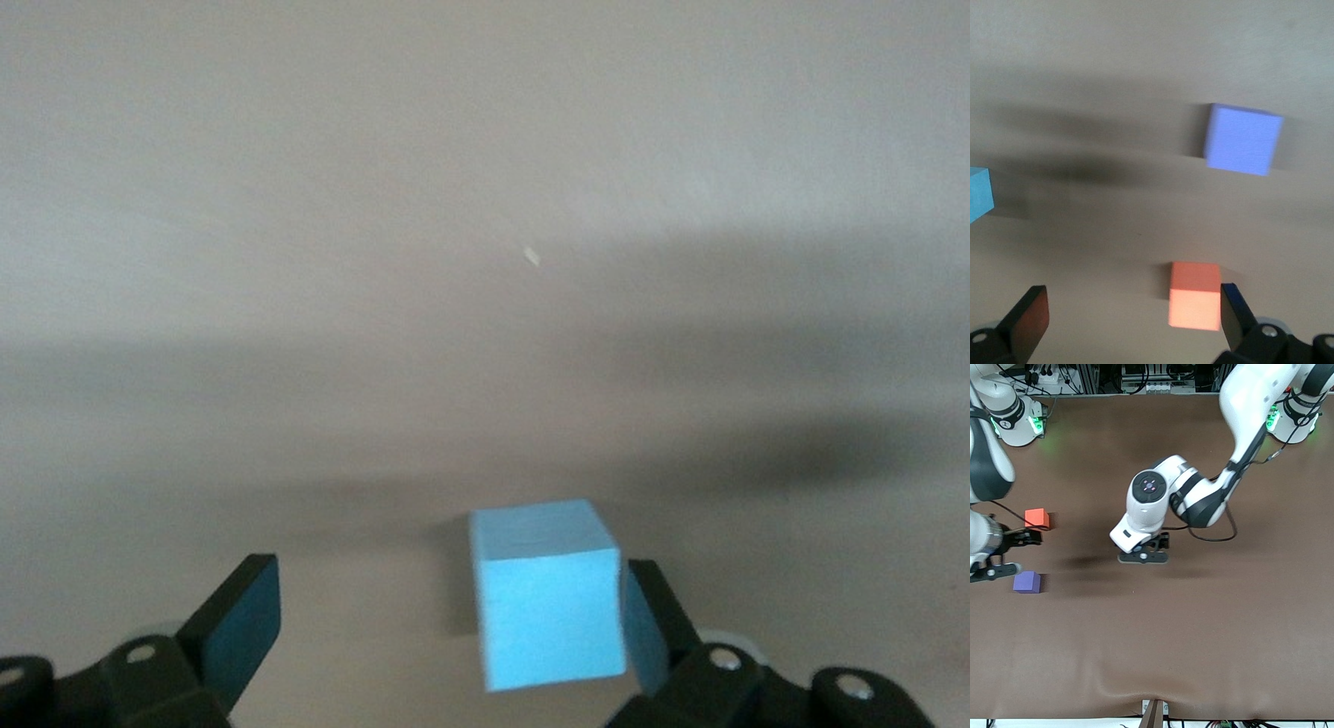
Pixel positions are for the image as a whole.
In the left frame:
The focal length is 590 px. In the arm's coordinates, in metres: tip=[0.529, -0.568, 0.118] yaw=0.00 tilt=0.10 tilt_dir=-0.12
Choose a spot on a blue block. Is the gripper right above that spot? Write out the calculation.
Blue block: pixel (546, 596)
Where the gripper would land: (444, 474)
Offset right in the image ~ 0.039 m
Offset up in the image ~ -0.035 m
Image right, in the arm's axes = (cos(yaw), sin(yaw)) = (cos(0.00), sin(0.00)) = (1.000, 0.000)
Image up, in the arm's axes = (-sin(yaw), cos(yaw)) = (0.000, 1.000)
Move = offset right * image right + offset up * image up = 0.039 * (1.000, 0.000) + (-0.035) * (0.000, 1.000) = (0.039, -0.035) m
Goal = tip + move = (0.529, -0.568) + (0.039, -0.035) = (0.568, -0.603) m
Length of the move = sqrt(0.039**2 + (-0.035)**2) = 0.052 m
Lined up (within 0.02 m)? 0.052 >= 0.02, so no
